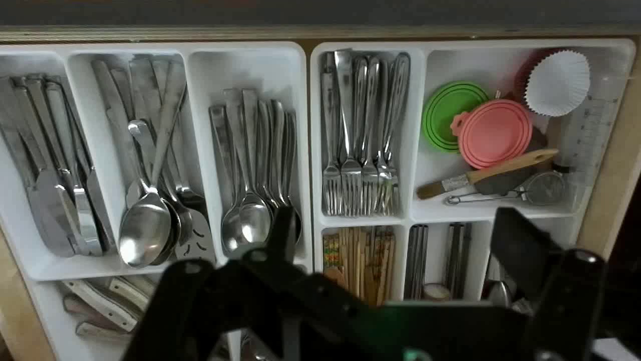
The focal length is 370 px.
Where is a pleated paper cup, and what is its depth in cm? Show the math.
Location: (557, 86)
Edges: (550, 115), (566, 50)
Apparent span = sqrt((566 - 550)^2 + (115 - 50)^2) = 67 px
Actual span: about 7.1 cm
Distance = focal length * actual span / apparent span = 370 * 7.1 / 67 = 39.2 cm
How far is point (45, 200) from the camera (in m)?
0.45
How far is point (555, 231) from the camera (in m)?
0.52
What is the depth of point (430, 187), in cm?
49.6
